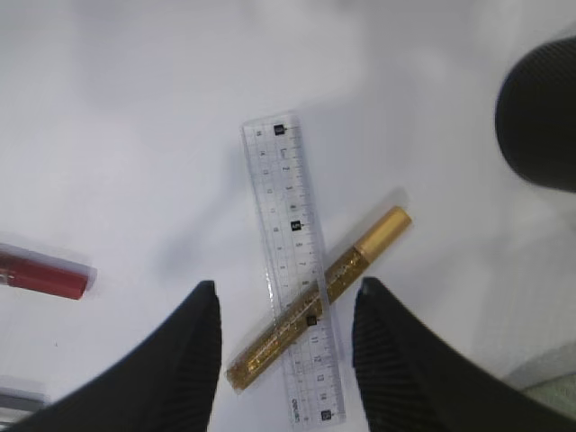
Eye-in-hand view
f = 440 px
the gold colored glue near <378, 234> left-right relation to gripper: right
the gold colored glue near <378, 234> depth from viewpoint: 23.4 cm
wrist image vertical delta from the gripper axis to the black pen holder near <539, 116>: 2.1 cm up
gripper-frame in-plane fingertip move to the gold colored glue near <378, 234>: 5.1 cm right / 4.1 cm down
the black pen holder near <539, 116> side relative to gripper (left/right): right
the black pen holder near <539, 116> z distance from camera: 21.1 cm
